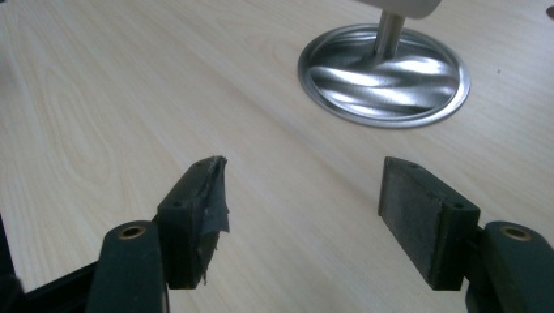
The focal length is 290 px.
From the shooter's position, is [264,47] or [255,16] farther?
[255,16]

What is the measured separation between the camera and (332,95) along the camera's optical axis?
0.763 ft

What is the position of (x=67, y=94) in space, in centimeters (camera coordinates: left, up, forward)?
(19.2, 5.7, 25.8)

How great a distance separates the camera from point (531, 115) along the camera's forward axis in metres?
0.216

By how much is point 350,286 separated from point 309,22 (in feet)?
0.873

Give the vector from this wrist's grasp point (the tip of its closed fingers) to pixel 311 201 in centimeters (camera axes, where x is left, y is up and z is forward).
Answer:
(-1.4, -2.3, 7.0)

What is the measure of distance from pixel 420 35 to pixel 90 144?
309 mm

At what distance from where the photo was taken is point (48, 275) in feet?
0.534

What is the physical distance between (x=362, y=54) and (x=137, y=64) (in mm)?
216

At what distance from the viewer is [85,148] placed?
0.219m

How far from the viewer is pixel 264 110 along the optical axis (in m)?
0.233

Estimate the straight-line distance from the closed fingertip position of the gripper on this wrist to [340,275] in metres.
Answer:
0.078

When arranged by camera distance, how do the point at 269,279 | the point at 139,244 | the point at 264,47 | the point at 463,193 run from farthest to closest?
the point at 264,47
the point at 463,193
the point at 269,279
the point at 139,244

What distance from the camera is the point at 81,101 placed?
25.2 cm

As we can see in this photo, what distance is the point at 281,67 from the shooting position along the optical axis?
0.868 ft

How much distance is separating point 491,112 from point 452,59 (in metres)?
0.062

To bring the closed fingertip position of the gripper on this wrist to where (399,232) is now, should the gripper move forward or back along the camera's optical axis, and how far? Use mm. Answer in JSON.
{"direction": "back", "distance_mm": 22}

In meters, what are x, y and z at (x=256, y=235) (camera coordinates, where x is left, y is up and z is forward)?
(0.012, -0.048, 0.171)

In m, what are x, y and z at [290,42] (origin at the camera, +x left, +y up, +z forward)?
(-0.014, 0.116, 0.288)

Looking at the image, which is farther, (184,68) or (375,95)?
(184,68)

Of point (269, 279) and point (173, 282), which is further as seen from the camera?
point (269, 279)

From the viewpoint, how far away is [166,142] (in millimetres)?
217

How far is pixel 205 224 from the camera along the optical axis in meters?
0.079

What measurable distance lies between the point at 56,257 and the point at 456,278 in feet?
0.671

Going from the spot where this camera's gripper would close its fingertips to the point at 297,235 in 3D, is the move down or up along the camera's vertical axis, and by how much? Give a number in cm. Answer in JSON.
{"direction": "down", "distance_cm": 4.1}

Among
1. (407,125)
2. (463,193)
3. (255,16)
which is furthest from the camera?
(255,16)

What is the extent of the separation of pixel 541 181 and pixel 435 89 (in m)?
0.096
